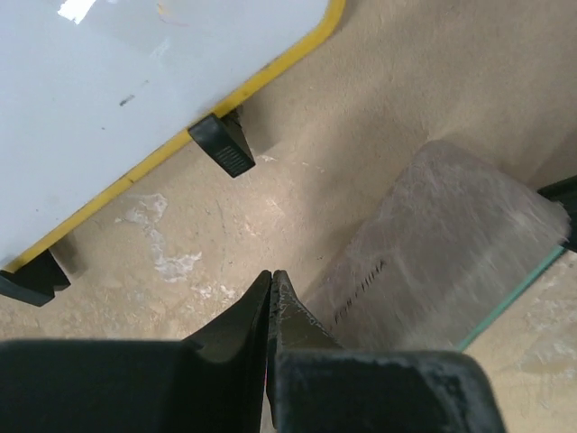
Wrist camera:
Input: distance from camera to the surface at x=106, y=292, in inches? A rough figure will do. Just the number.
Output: 9
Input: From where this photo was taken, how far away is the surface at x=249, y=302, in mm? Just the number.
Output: 104
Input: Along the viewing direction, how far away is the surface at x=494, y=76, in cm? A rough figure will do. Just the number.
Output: 15
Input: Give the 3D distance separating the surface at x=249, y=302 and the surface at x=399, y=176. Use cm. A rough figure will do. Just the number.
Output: 10
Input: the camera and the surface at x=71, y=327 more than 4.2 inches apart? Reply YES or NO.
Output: YES.
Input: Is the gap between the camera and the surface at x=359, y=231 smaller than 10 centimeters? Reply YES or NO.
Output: NO.
